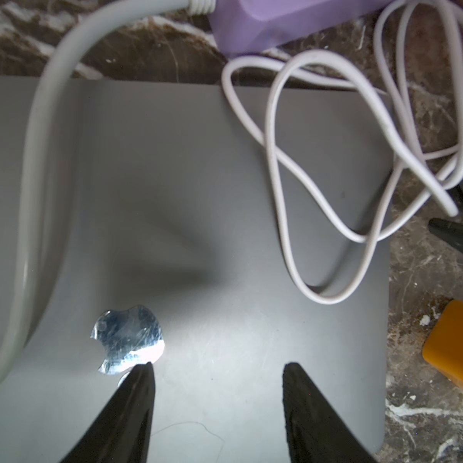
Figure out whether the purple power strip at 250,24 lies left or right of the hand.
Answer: Right
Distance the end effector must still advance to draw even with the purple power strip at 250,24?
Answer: 2.6 in
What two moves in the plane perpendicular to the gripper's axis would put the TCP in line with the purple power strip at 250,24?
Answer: Right by 0.6 in and up by 4.4 in
